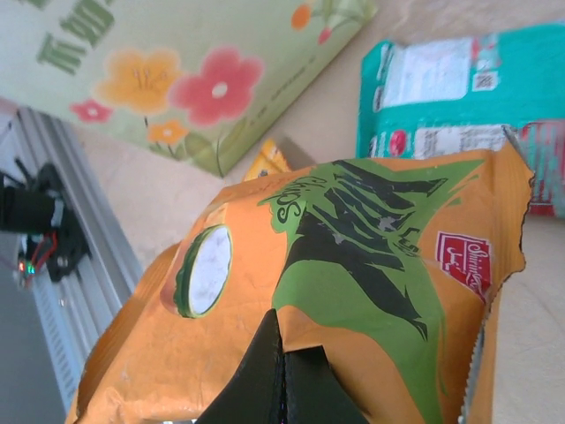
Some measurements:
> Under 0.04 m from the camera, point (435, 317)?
no
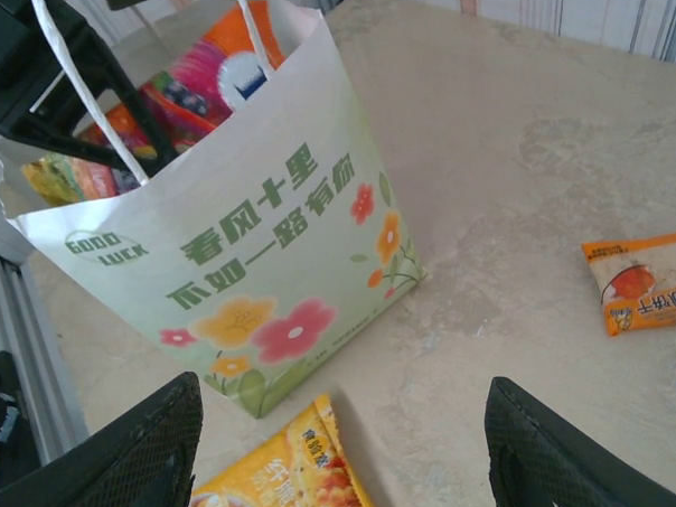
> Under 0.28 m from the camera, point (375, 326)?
no
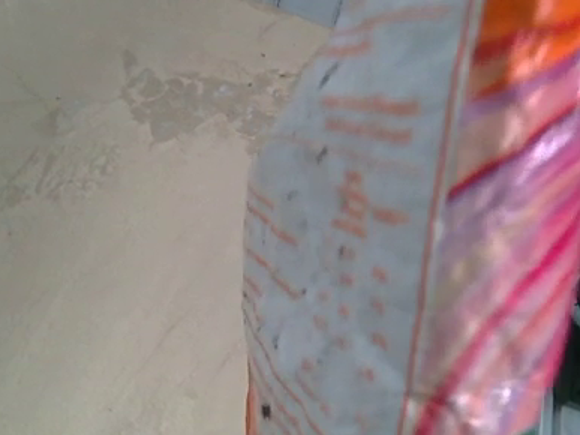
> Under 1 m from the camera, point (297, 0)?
yes
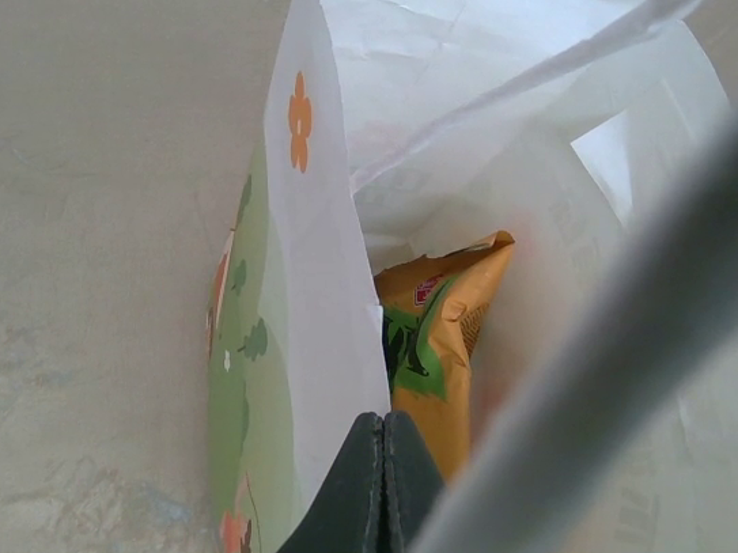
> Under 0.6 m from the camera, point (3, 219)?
yes
